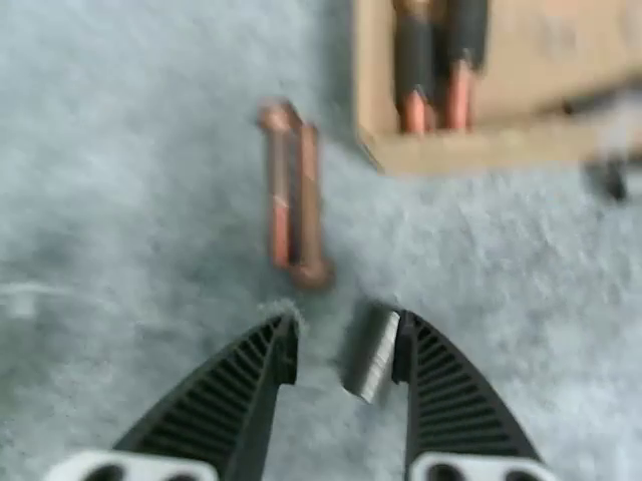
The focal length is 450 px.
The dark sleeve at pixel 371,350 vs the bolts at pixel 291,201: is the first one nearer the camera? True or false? True.
